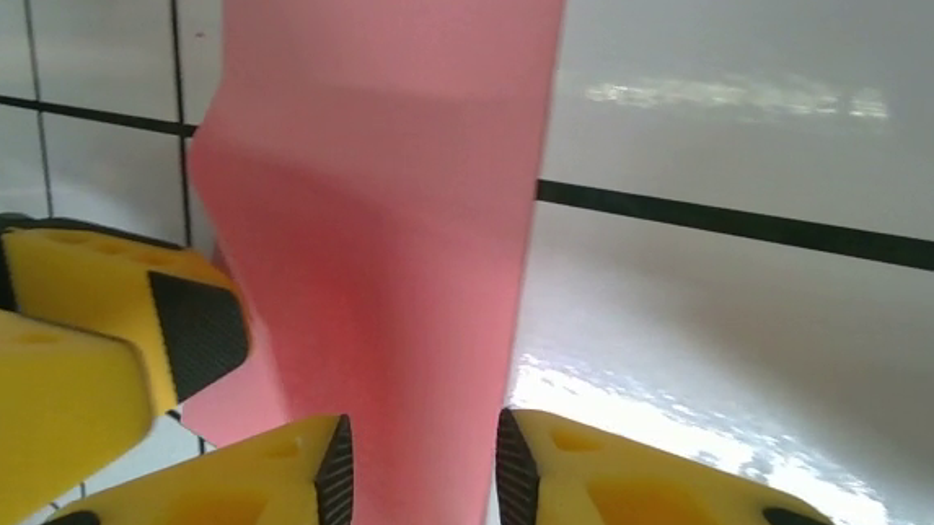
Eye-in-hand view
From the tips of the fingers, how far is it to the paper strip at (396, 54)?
7.7 centimetres
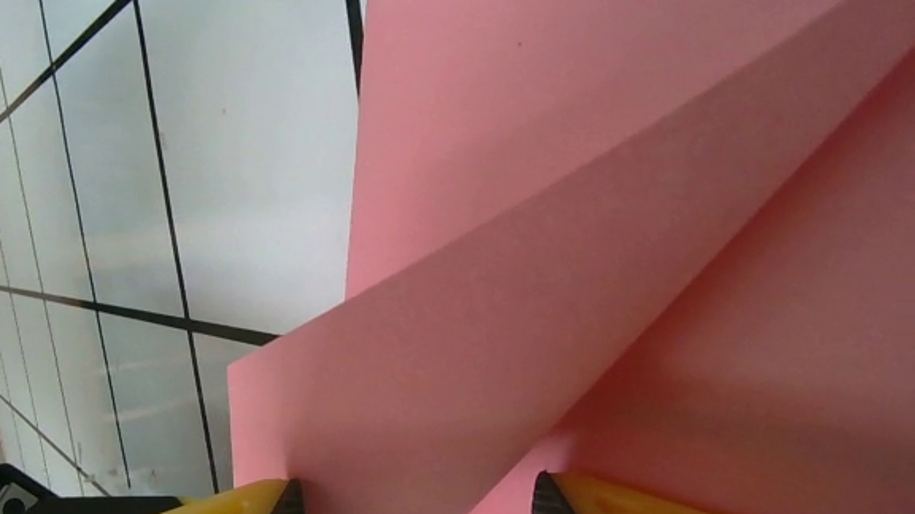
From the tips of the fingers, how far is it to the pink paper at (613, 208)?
5.2 centimetres
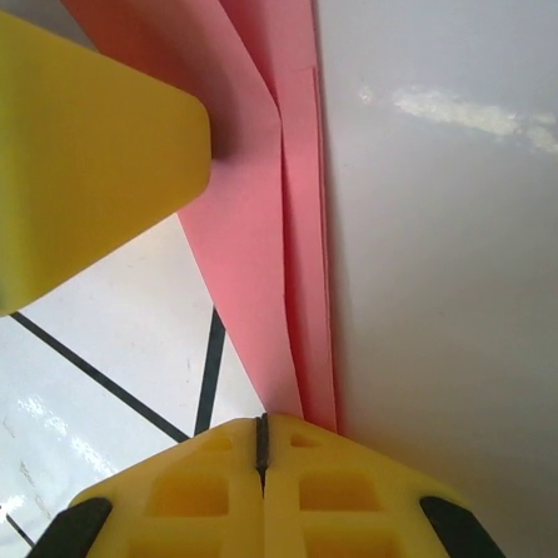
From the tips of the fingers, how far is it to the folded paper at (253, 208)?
4.4 centimetres
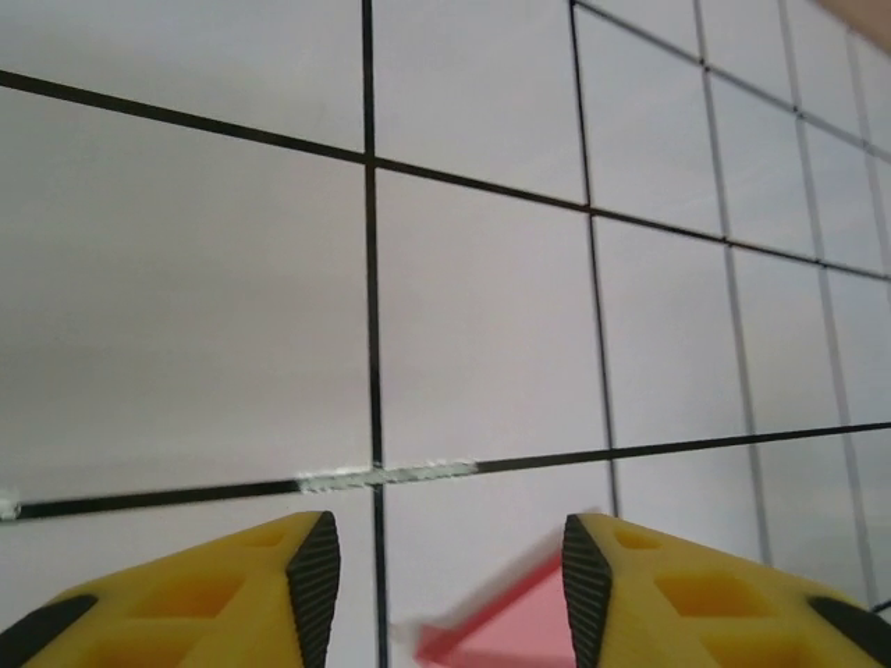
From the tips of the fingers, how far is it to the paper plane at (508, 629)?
10.6 centimetres
